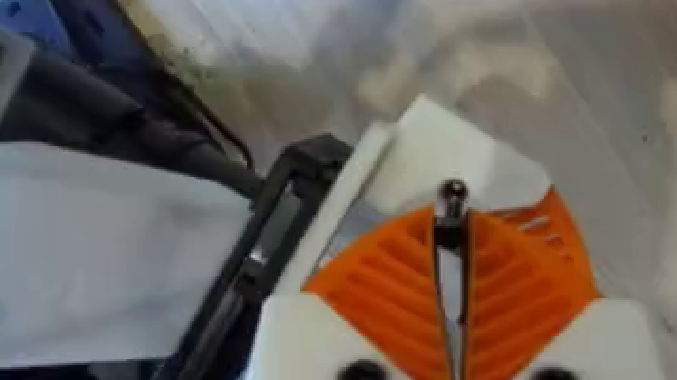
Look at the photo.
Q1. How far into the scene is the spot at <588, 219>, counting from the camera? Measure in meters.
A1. About 0.380 metres from the camera.

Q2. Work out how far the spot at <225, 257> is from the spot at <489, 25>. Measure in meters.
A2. Around 0.218 metres.

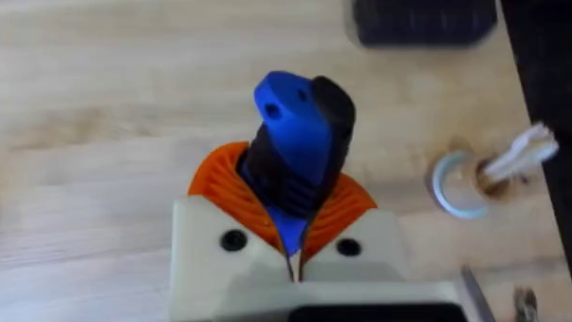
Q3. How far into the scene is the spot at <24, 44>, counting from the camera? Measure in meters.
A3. About 0.447 metres from the camera.

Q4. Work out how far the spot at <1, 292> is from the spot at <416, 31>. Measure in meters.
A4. Around 0.577 metres.

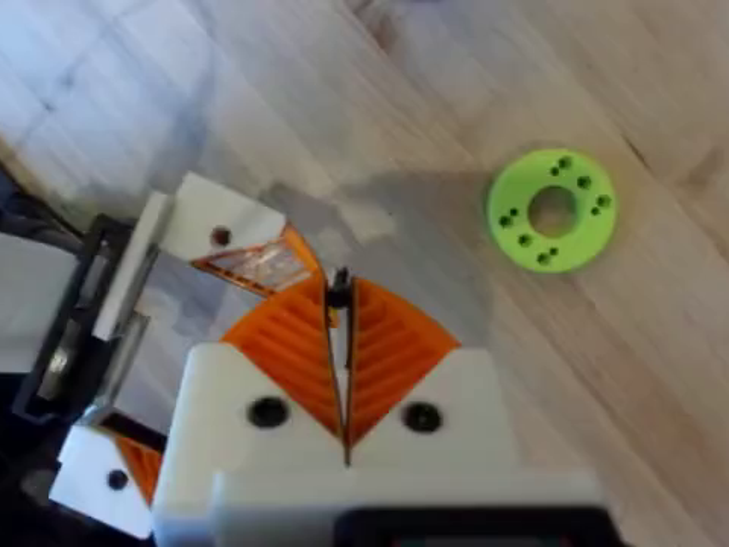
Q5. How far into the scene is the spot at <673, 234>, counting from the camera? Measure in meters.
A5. About 0.422 metres from the camera.

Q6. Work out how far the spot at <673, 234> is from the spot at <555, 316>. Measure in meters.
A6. Around 0.104 metres.

